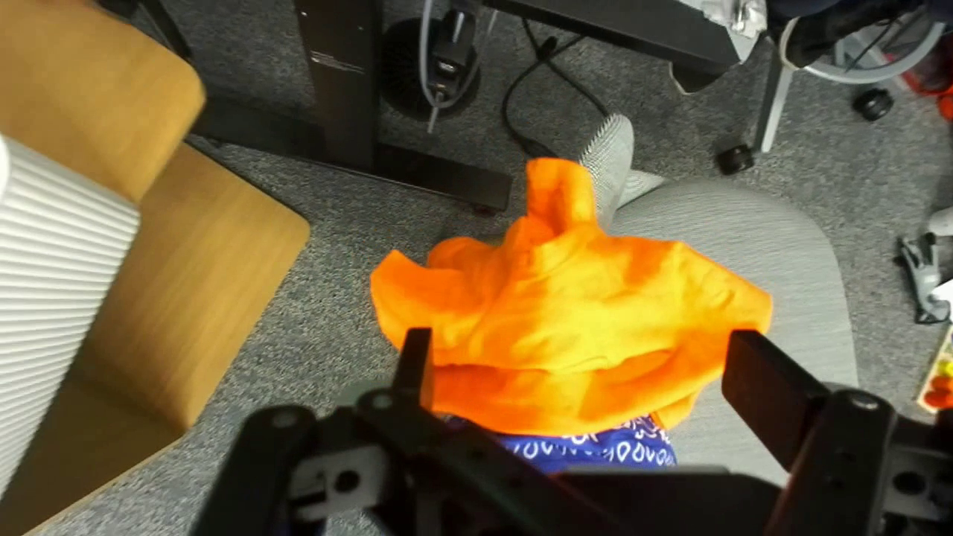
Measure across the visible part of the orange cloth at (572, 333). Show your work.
Real span ≈ 18.1 cm
Endpoints: (440, 243), (687, 412)
Apparent span = √((687 − 440)² + (412 − 243)²) = 299 px
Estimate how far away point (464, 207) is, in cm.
112.3
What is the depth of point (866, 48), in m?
1.108
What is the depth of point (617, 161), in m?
0.341
